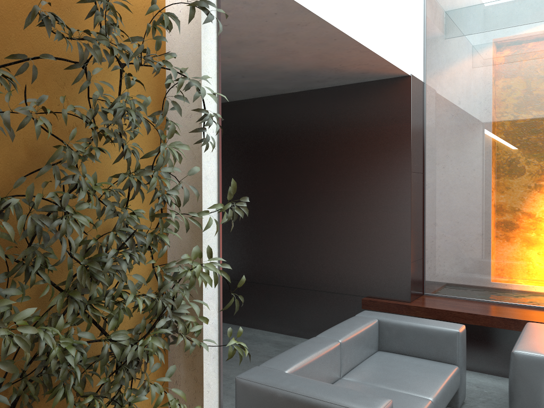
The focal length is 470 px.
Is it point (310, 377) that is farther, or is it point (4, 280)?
point (310, 377)

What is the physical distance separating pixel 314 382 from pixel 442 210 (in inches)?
125

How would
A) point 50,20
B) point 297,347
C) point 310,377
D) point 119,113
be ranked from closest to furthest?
point 50,20 → point 119,113 → point 310,377 → point 297,347

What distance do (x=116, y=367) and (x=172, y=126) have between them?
1.08m

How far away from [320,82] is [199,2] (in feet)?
11.0

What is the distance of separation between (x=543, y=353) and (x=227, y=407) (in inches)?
94.8

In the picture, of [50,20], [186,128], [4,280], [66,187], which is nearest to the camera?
[50,20]

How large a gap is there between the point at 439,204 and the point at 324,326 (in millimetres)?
1936

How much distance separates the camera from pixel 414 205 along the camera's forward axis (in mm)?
5060

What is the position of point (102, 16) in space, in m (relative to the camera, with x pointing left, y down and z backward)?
(0.67, -0.75, -1.88)

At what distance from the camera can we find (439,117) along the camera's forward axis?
5.25 m

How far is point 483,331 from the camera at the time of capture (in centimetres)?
459

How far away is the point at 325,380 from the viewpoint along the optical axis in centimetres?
331

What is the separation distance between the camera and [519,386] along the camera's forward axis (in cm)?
325

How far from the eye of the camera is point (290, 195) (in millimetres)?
5795

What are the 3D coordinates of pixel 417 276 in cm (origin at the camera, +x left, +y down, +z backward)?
(-161, 80, -519)

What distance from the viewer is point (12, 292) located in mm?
1629

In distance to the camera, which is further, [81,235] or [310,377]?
[310,377]

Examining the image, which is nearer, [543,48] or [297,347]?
[297,347]

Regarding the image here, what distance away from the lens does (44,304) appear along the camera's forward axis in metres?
1.92

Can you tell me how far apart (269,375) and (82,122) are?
69.9 inches

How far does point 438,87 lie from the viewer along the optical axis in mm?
5247

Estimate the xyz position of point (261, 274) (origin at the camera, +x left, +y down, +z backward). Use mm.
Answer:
(133, 907, -6068)
